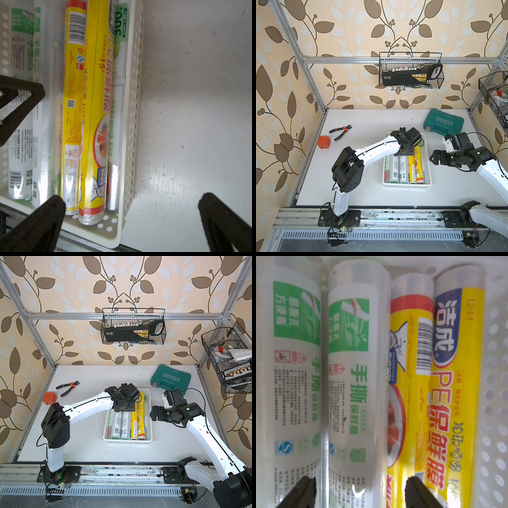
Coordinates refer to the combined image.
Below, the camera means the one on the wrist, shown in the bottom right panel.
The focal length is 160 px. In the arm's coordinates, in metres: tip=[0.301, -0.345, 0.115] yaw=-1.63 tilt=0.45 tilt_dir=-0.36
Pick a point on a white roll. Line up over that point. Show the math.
White roll: pixel (353, 377)
Going straight down, the gripper lands at: (357, 469)
Offset right in the picture ≈ -0.003 m
Offset up in the picture ≈ 0.061 m
Picture right, in the arm's axes = (cos(yaw), sin(yaw)) = (cos(-1.63), sin(-1.63)) = (-0.059, -0.998)
Picture up, in the arm's axes = (-sin(yaw), cos(yaw)) = (0.998, -0.059)
Move = offset right * picture right + offset up * picture up = -0.003 * (-0.059, -0.998) + 0.061 * (0.998, -0.059) = (0.061, -0.001) m
Target = tip + move = (0.301, -0.345) + (0.061, -0.001) = (0.362, -0.346) m
Distance to move = sqrt(0.061^2 + (-0.001)^2) = 0.061 m
Lined up before moving (within 0.02 m)? 0.061 >= 0.02, so no
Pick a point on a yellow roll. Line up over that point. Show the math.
Yellow roll: pixel (457, 402)
Going straight down, the gripper lands at: (357, 469)
Offset right in the picture ≈ 0.086 m
Offset up in the picture ≈ 0.043 m
Picture right, in the arm's axes = (cos(yaw), sin(yaw)) = (cos(-1.63), sin(-1.63)) = (-0.059, -0.998)
Picture up, in the arm's axes = (-sin(yaw), cos(yaw)) = (0.998, -0.059)
Move = offset right * picture right + offset up * picture up = 0.086 * (-0.059, -0.998) + 0.043 * (0.998, -0.059) = (0.038, -0.088) m
Target = tip + move = (0.301, -0.345) + (0.038, -0.088) = (0.339, -0.433) m
Distance to move = sqrt(0.038^2 + (-0.088)^2) = 0.096 m
Lined up before moving (within 0.02 m)? 0.096 >= 0.02, so no
